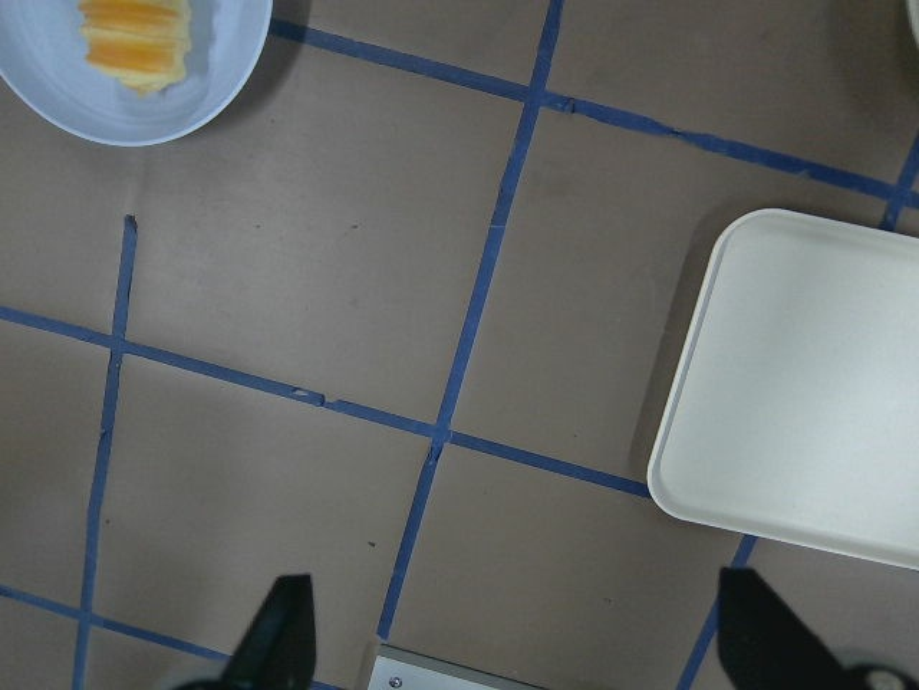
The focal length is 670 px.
lateral and vertical fingertip move to the bread near 138,39 - 0.203 m left / 0.211 m up
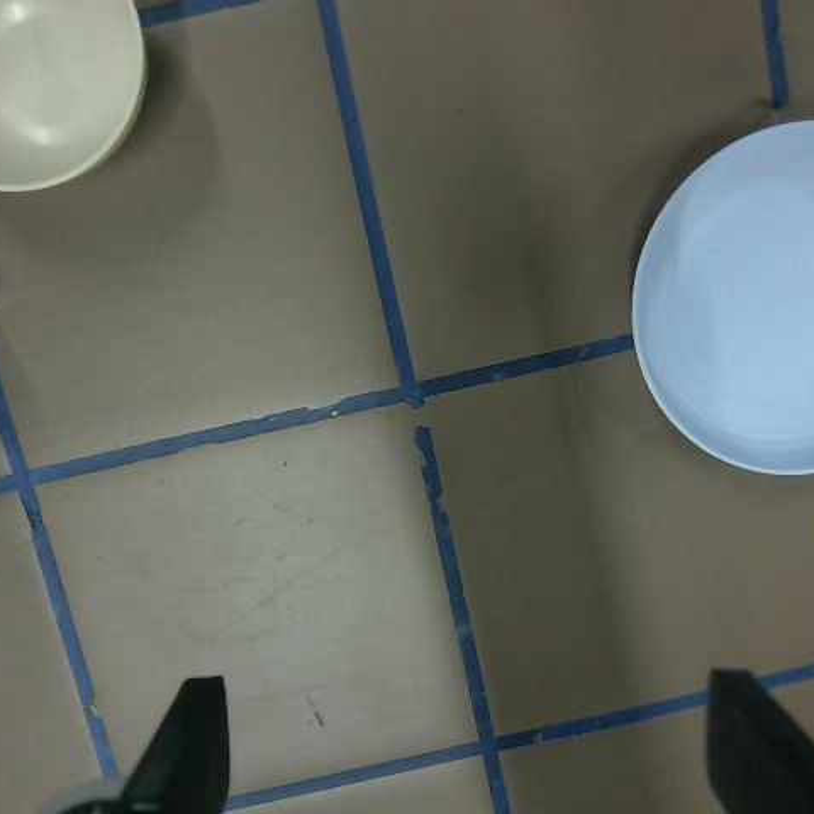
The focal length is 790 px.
lateral and vertical fingertip move to the plate near 786,295 - 0.216 m right / 0.090 m up
